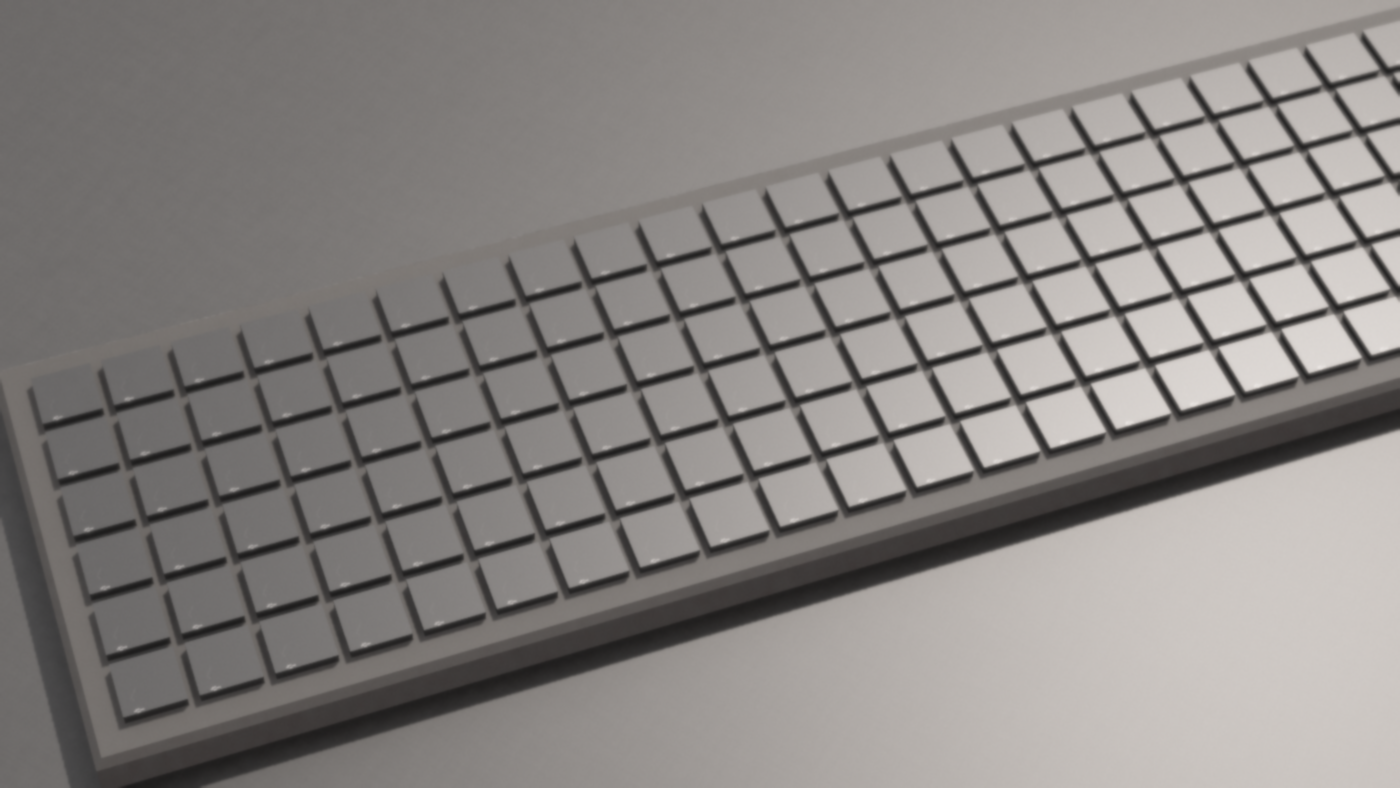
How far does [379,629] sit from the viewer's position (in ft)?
2.276

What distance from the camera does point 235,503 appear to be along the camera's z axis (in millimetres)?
717

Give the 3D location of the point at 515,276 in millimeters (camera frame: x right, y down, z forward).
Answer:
(-51, -32, 769)

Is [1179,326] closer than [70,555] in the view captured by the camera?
No

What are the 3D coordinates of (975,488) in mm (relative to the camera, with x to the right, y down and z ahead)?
(72, 25, 727)

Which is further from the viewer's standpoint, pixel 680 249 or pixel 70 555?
pixel 680 249

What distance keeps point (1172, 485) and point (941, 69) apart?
16.3 cm

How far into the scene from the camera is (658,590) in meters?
0.706

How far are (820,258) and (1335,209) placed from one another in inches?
5.79

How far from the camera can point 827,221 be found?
2.567 ft

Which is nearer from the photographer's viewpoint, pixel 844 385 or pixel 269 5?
pixel 844 385

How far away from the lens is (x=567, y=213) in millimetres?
802

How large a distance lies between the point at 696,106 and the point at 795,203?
0.063 metres

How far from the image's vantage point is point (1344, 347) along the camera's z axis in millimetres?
754

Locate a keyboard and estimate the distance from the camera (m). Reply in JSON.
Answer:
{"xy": [710, 396], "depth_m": 0.744}

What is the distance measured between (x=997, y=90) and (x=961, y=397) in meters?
0.133

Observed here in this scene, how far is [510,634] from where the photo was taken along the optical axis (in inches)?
27.44

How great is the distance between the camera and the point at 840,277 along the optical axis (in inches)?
30.18
